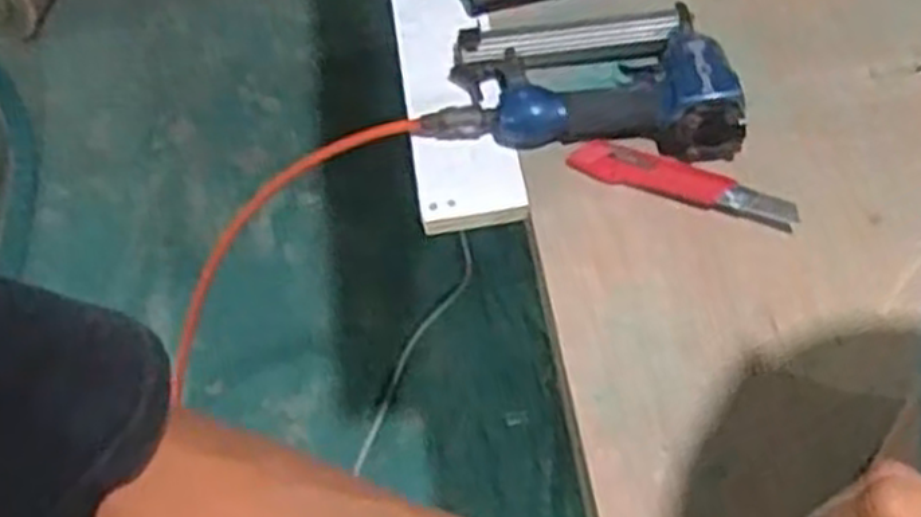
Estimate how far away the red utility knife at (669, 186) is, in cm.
82.6
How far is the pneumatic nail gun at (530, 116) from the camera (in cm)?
85.5
